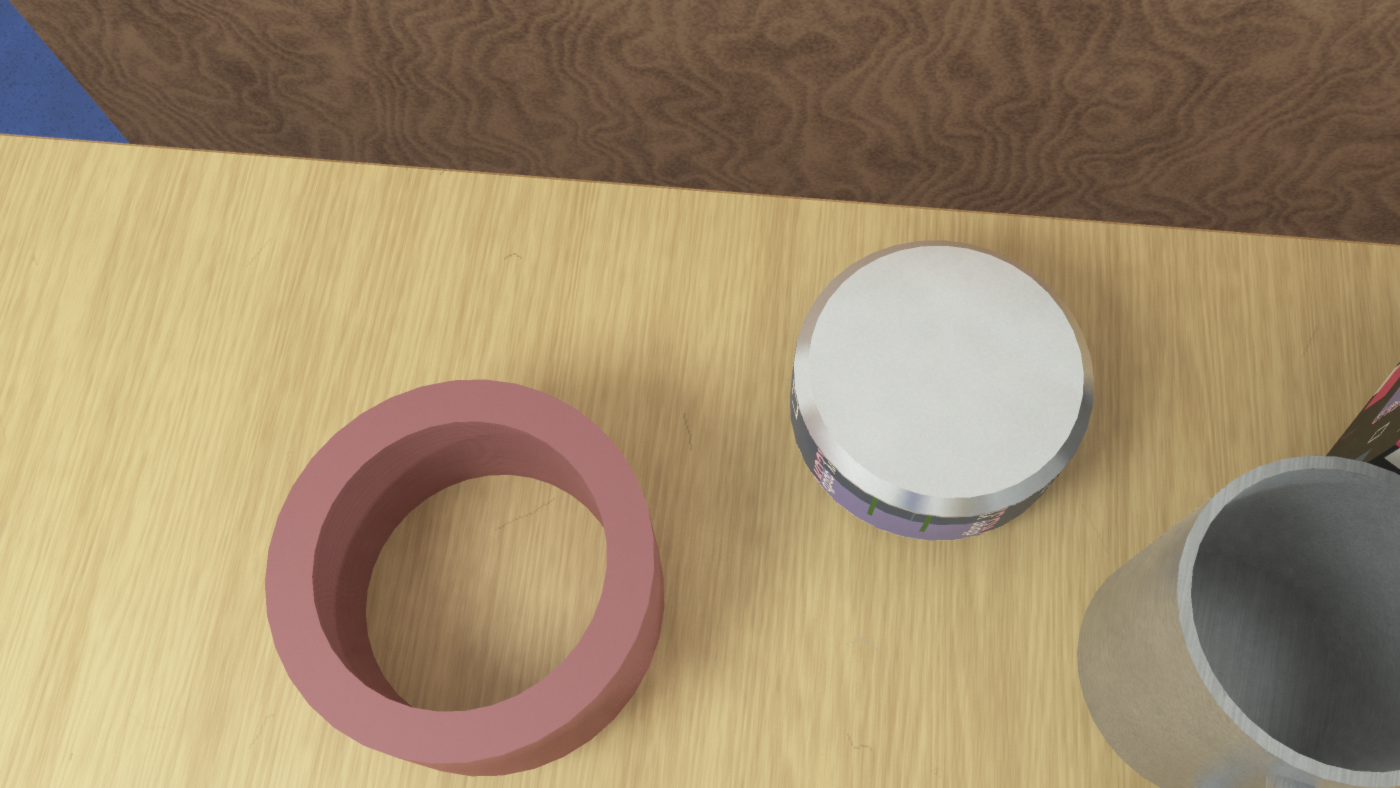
pixel x=1183, y=766 vs pixel x=792, y=330 farther: Pixel x=792, y=330
the can at x=939, y=389 camera depth: 336 millimeters
pixel x=934, y=343 depth (from camera): 341 millimeters
pixel x=332, y=713 camera depth: 296 millimeters
distance camera to pixel x=1070, y=208: 768 millimeters
camera-to-pixel x=1093, y=327 distance: 380 millimeters
